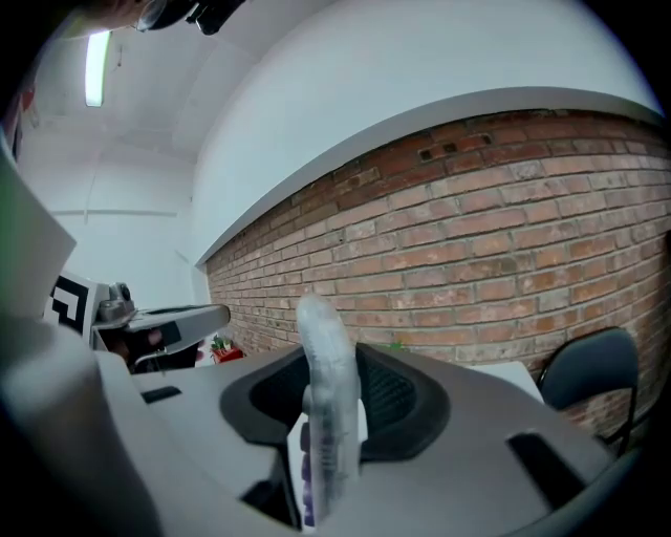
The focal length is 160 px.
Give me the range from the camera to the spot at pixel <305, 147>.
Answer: approx. 426mm
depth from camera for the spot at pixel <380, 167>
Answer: approx. 444mm
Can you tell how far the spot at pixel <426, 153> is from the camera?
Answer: approx. 362mm
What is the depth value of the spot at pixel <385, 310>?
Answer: approx. 468mm
